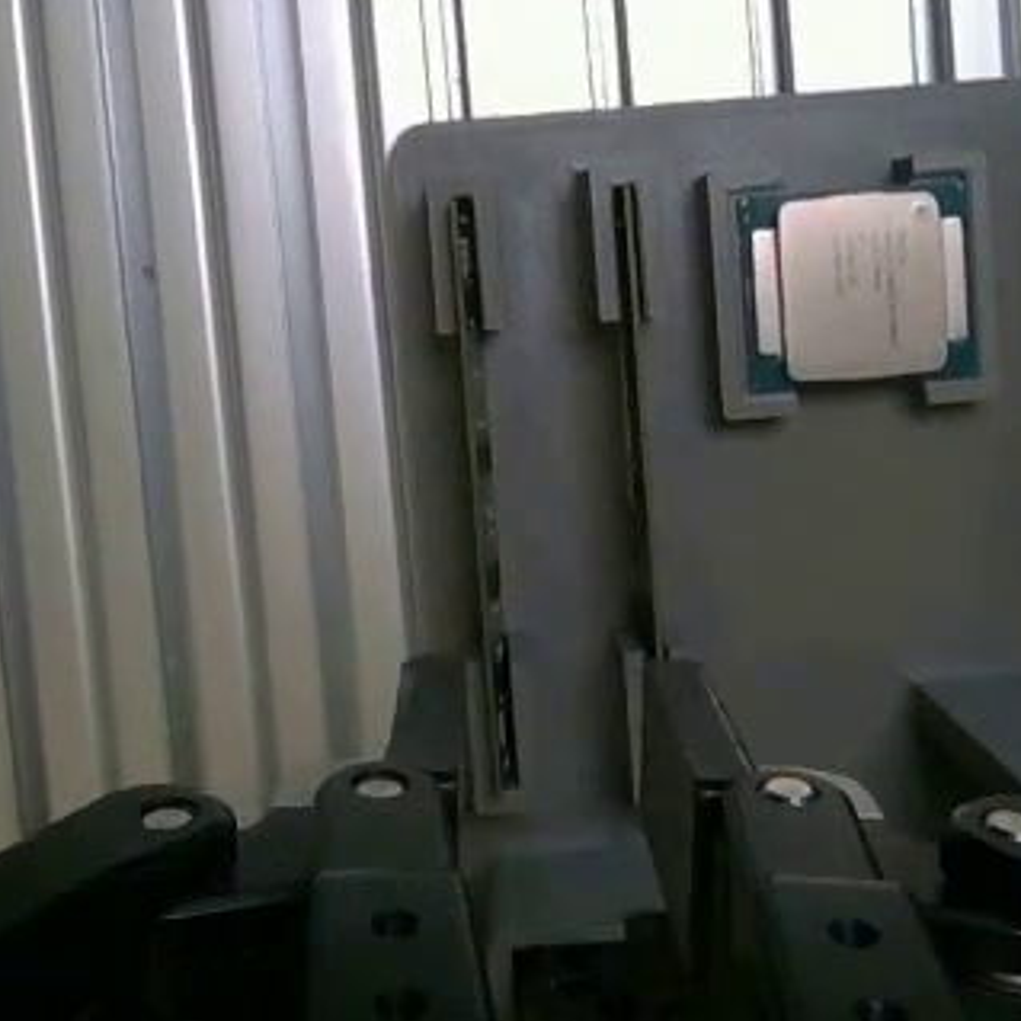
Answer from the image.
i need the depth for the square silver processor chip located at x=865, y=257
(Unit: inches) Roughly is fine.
11 inches
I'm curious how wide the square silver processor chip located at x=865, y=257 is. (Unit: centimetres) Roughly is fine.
4 centimetres
